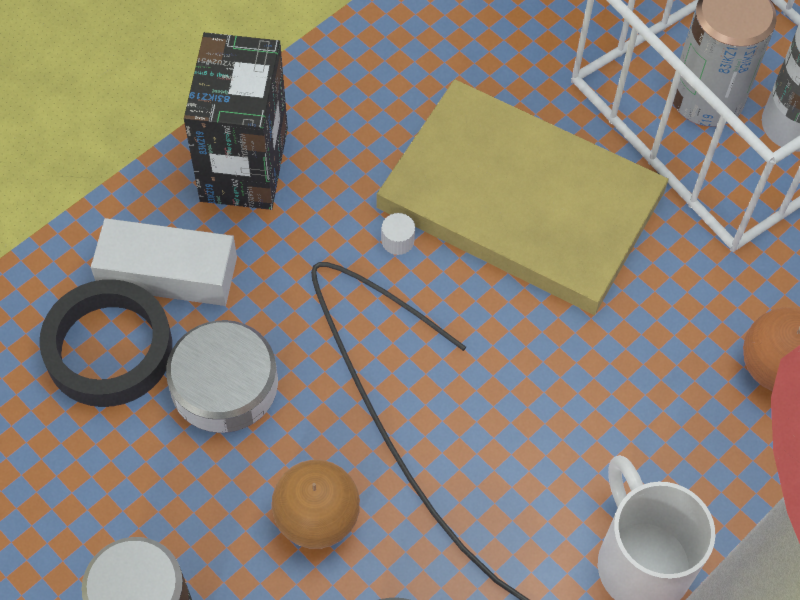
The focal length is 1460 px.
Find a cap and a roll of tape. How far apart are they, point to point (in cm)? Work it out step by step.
Cap: at (398, 233), depth ≈ 120.2 cm
Roll of tape: at (89, 303), depth ≈ 117.5 cm
Gap in the image plane ≈ 25.6 cm
Depth gap = 120.2 − 117.5 = 2.7 cm
Straight-line distance = √(gap in the image plane² + depth gap²) = √(25.6² + 2.7²) = 25.7 cm
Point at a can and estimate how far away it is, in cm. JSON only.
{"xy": [724, 55], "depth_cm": 119.3}
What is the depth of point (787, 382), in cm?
49.0
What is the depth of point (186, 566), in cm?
108.8
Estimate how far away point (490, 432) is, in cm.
114.4
